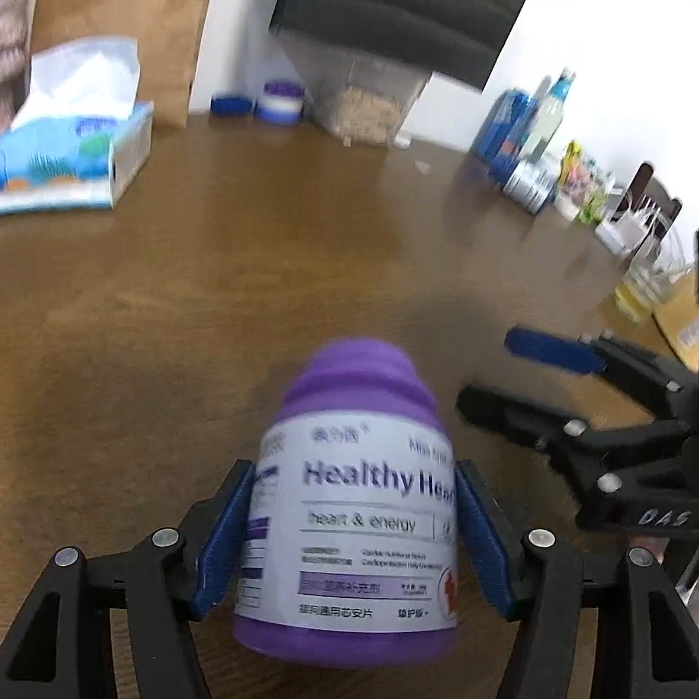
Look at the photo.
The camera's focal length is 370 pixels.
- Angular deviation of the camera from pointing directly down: 43 deg
